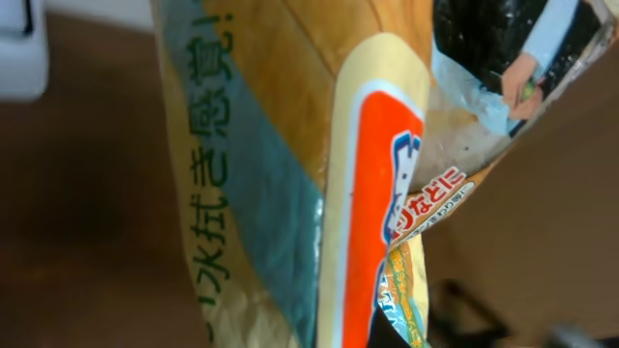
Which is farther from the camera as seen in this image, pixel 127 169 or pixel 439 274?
pixel 439 274

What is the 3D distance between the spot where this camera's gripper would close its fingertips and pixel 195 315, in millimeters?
302

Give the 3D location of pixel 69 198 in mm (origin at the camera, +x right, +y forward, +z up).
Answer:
(-249, 320, -25)

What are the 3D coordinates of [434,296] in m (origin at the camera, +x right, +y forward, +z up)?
(0.149, 0.377, -0.147)

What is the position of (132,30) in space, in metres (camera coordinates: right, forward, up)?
(-0.279, 0.483, 0.224)

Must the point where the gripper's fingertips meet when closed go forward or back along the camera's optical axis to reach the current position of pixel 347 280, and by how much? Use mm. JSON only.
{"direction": "back", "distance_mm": 37}

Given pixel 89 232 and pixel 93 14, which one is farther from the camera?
pixel 93 14

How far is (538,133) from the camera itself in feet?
2.326

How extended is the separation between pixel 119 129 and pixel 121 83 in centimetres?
7.7

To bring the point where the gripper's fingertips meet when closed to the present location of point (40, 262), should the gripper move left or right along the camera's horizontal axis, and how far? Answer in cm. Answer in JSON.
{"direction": "left", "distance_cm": 24.4}

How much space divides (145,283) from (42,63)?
0.810ft

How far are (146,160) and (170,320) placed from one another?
0.193 meters

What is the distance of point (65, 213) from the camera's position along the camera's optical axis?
311 millimetres

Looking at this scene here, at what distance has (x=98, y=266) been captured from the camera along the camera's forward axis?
12.08 inches

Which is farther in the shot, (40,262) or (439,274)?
(439,274)

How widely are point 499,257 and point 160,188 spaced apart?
0.781 metres

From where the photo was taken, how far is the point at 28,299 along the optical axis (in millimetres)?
264

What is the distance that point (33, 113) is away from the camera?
1.107 ft

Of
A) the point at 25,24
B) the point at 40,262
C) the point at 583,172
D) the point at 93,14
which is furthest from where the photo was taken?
the point at 583,172

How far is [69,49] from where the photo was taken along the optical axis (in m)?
0.400

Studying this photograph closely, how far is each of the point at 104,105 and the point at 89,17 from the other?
154mm

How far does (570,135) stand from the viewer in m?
0.677

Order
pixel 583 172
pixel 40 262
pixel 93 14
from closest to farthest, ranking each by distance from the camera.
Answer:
pixel 40 262
pixel 93 14
pixel 583 172

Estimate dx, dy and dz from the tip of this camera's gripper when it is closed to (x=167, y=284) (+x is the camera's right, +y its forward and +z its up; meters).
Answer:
(-0.155, 0.244, -0.086)

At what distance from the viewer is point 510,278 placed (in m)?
0.762

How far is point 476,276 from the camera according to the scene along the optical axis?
801 mm

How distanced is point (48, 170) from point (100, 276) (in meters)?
0.123
